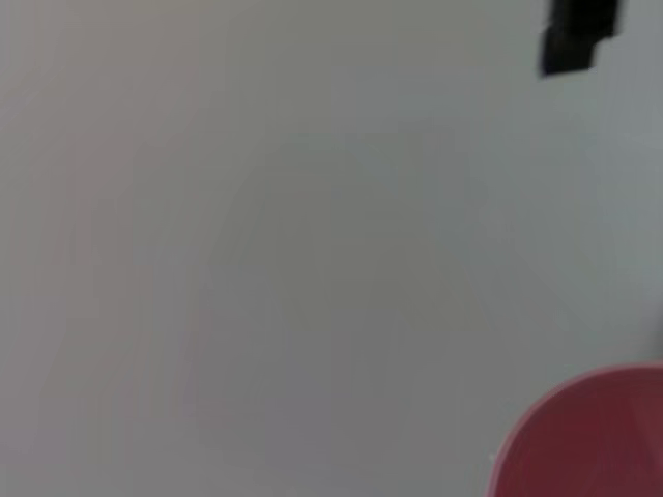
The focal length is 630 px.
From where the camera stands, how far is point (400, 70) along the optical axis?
490 mm

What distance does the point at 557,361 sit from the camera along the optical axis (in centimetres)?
44.9

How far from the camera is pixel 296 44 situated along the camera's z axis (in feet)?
1.548

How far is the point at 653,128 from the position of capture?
0.539 meters

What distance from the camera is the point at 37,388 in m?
0.387

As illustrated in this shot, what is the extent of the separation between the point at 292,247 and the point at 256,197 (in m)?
0.044

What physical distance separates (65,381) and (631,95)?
49.7cm

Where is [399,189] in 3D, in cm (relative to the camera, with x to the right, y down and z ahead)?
(5.5, -4.5, 46.3)

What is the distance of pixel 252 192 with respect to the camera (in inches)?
17.35

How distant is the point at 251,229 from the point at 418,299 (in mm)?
126

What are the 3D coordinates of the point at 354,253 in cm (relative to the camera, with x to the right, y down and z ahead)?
(2.1, 0.1, 44.0)

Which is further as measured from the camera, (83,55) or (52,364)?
(83,55)

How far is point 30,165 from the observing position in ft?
1.421

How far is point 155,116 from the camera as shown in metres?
0.445

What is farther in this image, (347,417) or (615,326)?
(615,326)

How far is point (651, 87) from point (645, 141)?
57 mm

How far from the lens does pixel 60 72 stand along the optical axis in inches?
17.55

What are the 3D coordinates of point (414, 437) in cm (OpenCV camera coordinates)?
(5.8, 12.0, 40.8)

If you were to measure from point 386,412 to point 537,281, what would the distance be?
15.3 centimetres

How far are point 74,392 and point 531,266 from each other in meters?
0.325
